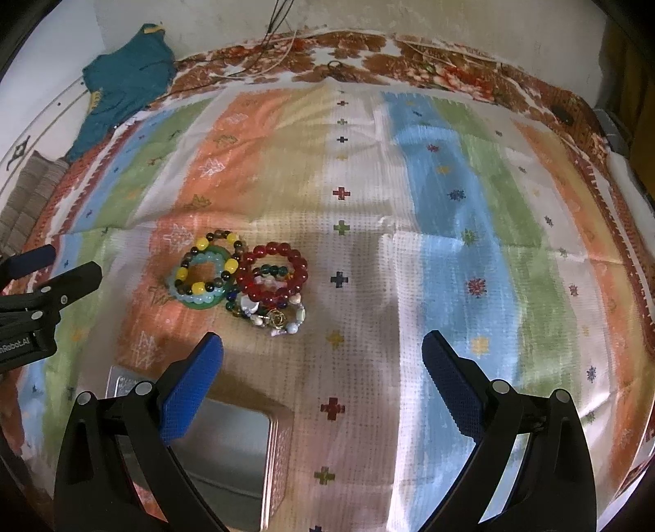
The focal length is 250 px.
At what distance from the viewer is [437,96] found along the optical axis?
43.0 cm

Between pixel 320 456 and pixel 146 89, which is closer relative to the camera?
pixel 320 456

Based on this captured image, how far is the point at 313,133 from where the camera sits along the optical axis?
1.135 feet

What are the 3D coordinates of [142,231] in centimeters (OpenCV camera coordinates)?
(-23.6, -4.6, 25.7)

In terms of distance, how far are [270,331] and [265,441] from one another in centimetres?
10.9

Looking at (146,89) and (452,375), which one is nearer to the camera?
(452,375)

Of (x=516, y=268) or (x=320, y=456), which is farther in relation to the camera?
(x=516, y=268)

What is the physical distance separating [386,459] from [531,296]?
0.23 meters

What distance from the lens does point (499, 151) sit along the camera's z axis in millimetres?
339

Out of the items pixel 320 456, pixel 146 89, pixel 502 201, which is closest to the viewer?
pixel 320 456

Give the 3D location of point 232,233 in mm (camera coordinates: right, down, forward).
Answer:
(-100, -37, 255)

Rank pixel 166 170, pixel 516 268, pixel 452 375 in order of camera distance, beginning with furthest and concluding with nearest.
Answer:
pixel 166 170 > pixel 516 268 > pixel 452 375

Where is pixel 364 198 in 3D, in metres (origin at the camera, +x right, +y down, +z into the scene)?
(0.043, -0.079, 0.278)

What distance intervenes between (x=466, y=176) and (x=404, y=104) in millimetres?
226

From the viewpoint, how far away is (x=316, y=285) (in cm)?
23.2

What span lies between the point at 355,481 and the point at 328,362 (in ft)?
0.34

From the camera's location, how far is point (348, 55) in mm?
510

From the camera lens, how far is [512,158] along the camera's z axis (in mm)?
333

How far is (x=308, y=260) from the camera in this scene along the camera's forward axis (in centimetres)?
24.4

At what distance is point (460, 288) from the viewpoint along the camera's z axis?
22.2cm

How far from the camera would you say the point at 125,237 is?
0.25m

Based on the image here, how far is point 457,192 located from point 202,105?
1.795 ft

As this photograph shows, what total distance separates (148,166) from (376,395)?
483 mm
